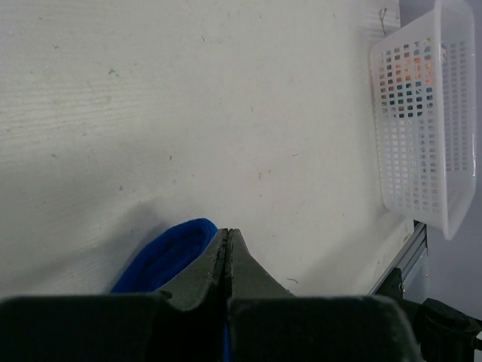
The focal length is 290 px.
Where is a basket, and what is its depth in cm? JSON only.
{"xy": [422, 65], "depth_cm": 39.7}
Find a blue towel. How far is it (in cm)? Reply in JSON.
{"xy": [173, 250], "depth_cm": 20.7}
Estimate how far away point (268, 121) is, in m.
0.304
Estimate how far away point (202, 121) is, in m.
0.246
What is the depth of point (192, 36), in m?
0.236
